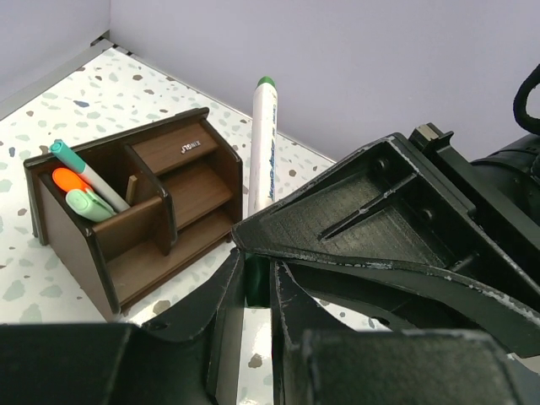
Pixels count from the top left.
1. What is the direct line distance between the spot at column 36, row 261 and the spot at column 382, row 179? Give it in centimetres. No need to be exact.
38 centimetres
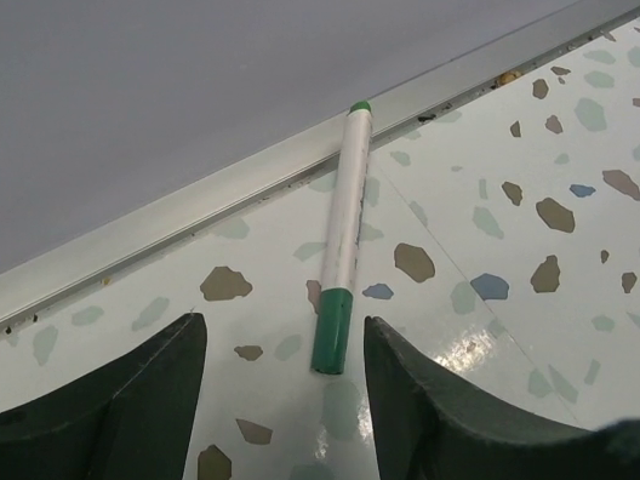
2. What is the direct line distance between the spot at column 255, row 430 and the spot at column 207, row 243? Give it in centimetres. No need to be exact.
8 centimetres
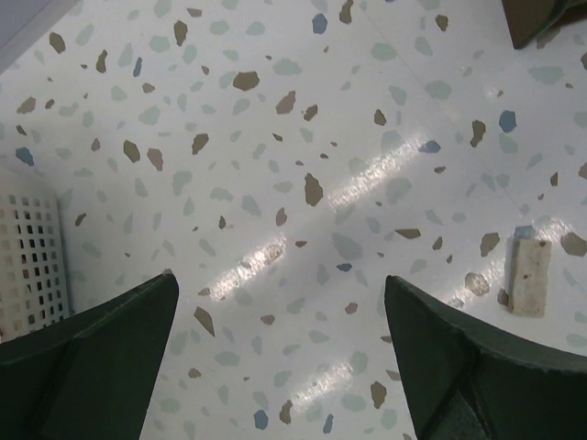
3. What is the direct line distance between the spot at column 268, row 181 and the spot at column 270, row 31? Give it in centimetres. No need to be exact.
12 centimetres
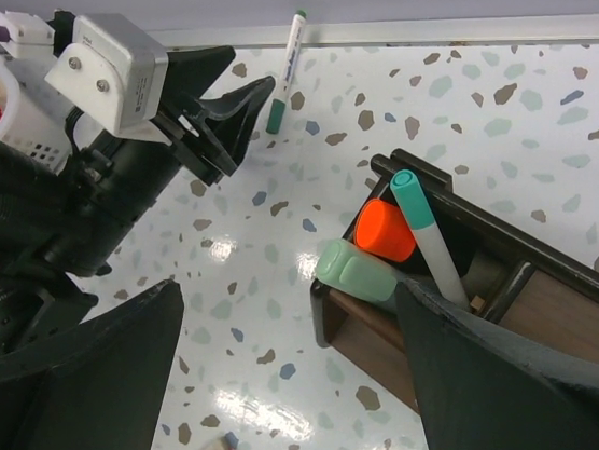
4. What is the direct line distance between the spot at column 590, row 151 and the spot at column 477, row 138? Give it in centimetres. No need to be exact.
8 centimetres
